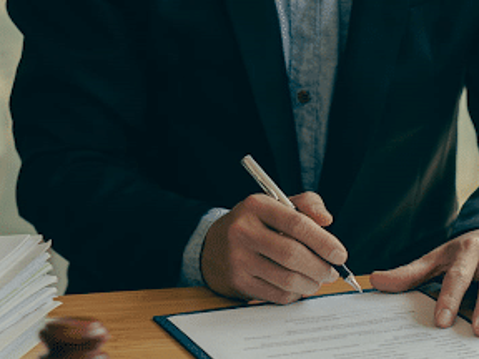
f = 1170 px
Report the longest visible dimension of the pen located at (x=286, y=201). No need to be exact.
14 centimeters
